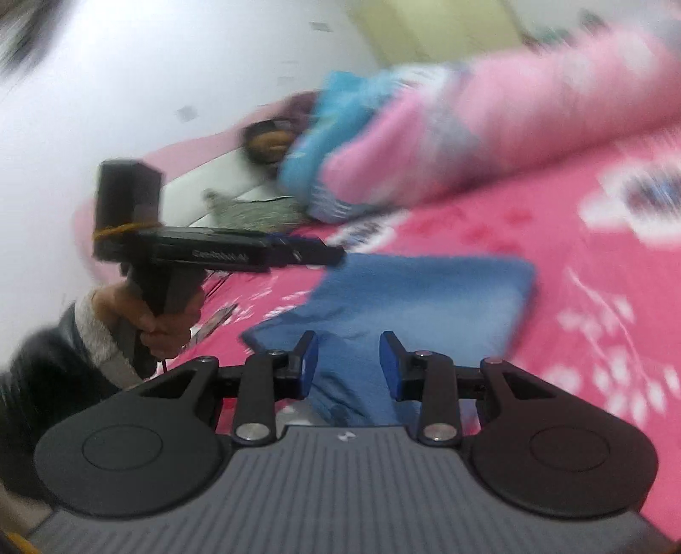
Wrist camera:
> Depth of point (134, 85) from the viewer? Reply in plain English.
Around 39.7 inches.
> Camera distance of point (499, 90)? Reply in plain English.
Close to 19.3 inches.
> point (433, 121) vs point (221, 12), which is further away
Reply in plain English.
Point (221, 12), I'd say.
> i need the depth for point (190, 29)
Reply in plain English.
Somewhere near 45.8 inches.
> Estimate the distance from the camera to point (324, 186). Reply in plain English.
Close to 30.8 inches.
